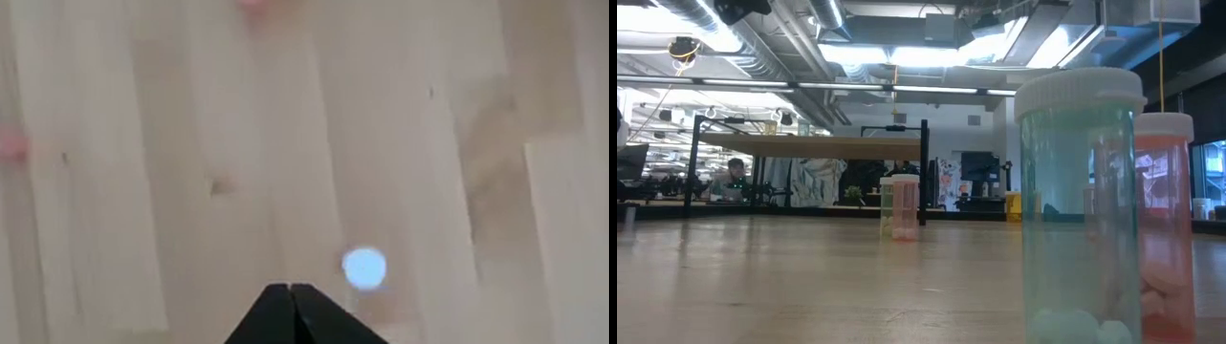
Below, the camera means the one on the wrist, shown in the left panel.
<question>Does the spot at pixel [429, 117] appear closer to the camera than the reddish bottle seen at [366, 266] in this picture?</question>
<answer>Nope.</answer>
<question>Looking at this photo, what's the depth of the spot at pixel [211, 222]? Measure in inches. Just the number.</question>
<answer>15.9</answer>
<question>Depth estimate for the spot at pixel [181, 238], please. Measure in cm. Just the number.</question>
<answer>40.2</answer>
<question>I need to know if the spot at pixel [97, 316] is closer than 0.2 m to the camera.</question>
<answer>Nope.</answer>
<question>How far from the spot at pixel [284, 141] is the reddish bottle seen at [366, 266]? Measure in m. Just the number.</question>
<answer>0.120</answer>
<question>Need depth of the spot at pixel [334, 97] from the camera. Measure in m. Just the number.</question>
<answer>0.417</answer>
